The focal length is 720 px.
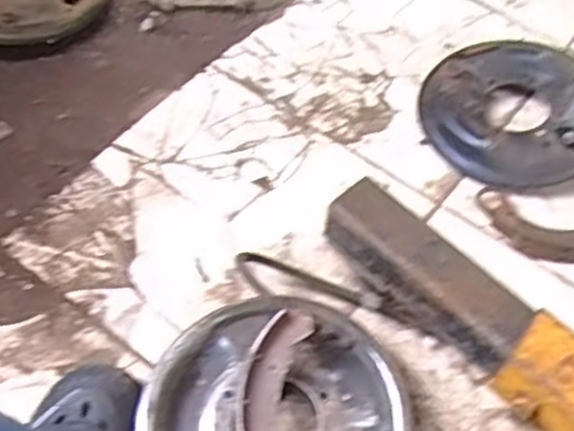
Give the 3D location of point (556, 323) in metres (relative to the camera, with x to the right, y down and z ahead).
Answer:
(0.257, 0.103, 0.674)

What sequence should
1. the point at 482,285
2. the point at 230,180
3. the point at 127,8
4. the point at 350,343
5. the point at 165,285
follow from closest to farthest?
the point at 482,285 → the point at 350,343 → the point at 165,285 → the point at 230,180 → the point at 127,8

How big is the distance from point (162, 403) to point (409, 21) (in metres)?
0.716

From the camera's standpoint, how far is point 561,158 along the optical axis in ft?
3.114

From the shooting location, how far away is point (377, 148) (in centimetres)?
100.9

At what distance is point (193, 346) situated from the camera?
773 millimetres

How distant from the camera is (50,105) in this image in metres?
1.000

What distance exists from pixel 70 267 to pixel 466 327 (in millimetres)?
474

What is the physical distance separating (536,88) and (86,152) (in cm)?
63.9

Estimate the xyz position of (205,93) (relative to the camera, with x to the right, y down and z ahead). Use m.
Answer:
(-0.115, -0.172, 1.034)

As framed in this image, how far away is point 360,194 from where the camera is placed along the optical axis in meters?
0.752

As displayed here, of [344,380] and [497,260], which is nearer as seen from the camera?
[344,380]

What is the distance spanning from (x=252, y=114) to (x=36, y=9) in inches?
13.12

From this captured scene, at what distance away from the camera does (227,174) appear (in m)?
0.969

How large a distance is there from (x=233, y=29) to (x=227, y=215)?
0.337 meters

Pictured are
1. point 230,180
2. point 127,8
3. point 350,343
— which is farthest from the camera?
point 127,8

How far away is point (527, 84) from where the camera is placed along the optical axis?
104.1cm

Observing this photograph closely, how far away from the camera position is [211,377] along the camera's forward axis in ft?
2.529

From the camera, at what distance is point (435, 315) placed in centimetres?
71.8

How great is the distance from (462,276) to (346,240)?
0.418 ft

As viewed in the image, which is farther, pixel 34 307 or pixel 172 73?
pixel 172 73

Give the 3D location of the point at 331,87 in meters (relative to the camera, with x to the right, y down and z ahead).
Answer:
(0.065, -0.189, 1.066)

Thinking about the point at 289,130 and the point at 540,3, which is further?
the point at 540,3
